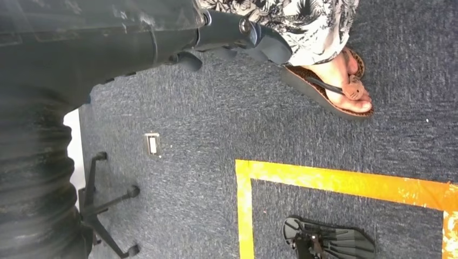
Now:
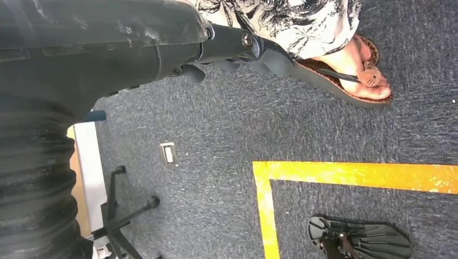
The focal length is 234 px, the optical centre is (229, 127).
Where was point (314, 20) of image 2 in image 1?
[306, 30]
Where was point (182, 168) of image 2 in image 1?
[165, 160]
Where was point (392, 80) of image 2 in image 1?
[374, 94]
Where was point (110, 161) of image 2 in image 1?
[91, 146]
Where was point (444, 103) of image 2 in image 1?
[418, 121]
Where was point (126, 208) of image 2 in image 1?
[105, 195]
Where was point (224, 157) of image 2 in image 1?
[208, 153]
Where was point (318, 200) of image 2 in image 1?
[295, 202]
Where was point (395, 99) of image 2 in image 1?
[375, 113]
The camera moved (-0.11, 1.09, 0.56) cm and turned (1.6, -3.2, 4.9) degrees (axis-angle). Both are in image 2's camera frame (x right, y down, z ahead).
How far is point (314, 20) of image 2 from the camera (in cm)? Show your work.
Same point in image 1: (306, 30)
Lens distortion: small
Corrected for the turn = (306, 30) rotated by (-1.6, 3.2, -4.9) degrees = (311, 29)
Disparity in y = 29 − 20 = 9 px, too small to triangulate
Estimated depth ≈ 32.6 cm
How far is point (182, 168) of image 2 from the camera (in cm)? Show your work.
Same point in image 1: (165, 160)
Lens distortion: small
Corrected for the turn = (165, 160) rotated by (-1.6, 3.2, -4.9) degrees = (182, 171)
Disparity in y = 171 − 168 = 3 px, too small to triangulate
Estimated depth ≈ 80.1 cm
